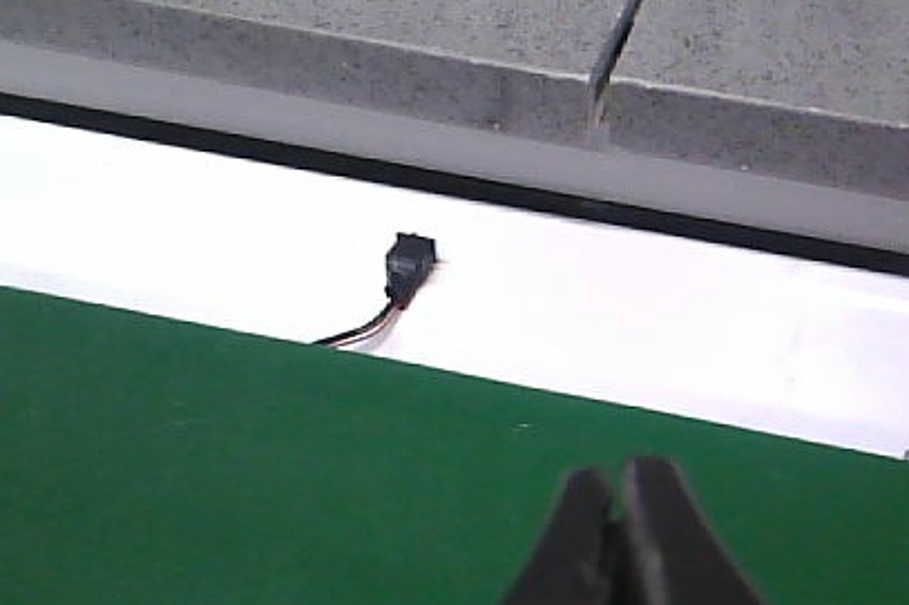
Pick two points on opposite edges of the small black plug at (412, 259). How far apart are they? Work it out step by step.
Physical size ≈ 3.3 cm
Endpoints: (412, 235), (412, 300)
Apparent size = 300 − 235 = 65 px
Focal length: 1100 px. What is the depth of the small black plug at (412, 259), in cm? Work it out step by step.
Depth = focal length × physical size / apparent size = 1100 × 3.3 / 65 = 55.8 cm
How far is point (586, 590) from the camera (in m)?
0.086
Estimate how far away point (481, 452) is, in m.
0.378
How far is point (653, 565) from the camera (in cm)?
9.0
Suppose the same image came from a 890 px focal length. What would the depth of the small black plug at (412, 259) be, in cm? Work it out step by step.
Depth = focal length × physical size / apparent size = 890 × 3.3 / 65 = 45.2 cm
